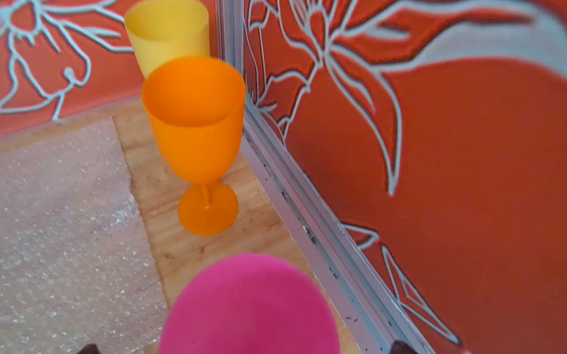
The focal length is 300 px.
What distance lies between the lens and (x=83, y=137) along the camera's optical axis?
398 millimetres

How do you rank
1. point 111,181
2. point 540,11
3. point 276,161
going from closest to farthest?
point 540,11 → point 111,181 → point 276,161

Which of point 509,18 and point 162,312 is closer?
point 509,18

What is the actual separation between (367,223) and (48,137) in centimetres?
45.3

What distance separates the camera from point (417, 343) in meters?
0.34

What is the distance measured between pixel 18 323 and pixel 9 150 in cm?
23.9

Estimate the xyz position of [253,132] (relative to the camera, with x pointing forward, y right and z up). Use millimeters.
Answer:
(472, -52, 65)

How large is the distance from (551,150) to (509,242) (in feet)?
0.23

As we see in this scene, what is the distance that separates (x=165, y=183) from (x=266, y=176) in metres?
0.14

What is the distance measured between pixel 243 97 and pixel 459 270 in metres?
0.24

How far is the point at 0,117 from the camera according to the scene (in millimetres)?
392

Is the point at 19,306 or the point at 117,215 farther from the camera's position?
the point at 117,215

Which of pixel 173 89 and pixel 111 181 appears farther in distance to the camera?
pixel 111 181

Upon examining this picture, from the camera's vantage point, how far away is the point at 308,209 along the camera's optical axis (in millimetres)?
417

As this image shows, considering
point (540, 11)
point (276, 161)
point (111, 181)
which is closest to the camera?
point (540, 11)

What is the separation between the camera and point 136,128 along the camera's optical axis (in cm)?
42.4

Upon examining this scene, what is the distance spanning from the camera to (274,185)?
1.353 ft

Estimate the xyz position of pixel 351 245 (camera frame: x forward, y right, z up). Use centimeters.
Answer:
(40.8, 8.8, -8.7)

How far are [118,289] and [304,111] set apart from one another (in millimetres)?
304

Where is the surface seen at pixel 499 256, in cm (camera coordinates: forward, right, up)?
(24.3, 16.1, -5.7)

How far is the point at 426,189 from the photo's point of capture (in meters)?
0.28

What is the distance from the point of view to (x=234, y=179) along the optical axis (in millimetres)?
391

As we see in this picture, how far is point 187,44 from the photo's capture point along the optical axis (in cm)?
27.7
